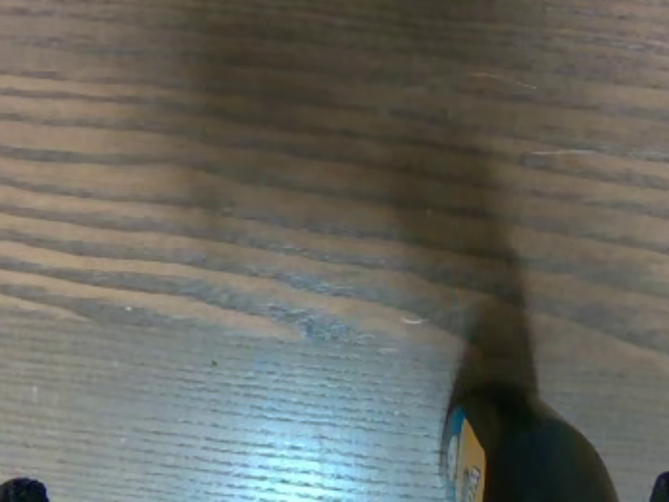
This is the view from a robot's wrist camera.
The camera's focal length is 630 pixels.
Need depth of point (633, 141) from the camera. (in centimetres) Approximately 21.0 cm.
Need depth of point (222, 91) from the camera. (in centimetres) Approximately 21.3 cm.
Need depth of point (287, 49) from the camera. (in centimetres) Approximately 21.2 cm.
Need depth of point (650, 0) from the camera. (in centimetres) Approximately 20.9 cm.
Need depth of point (523, 214) from the camera. (in centimetres) Approximately 21.1 cm.
Need depth of point (110, 320) from the camera. (in centimetres) Approximately 21.4 cm.
In this image, is point (120, 427) over 10 cm away from the camera? (yes/no) Yes.
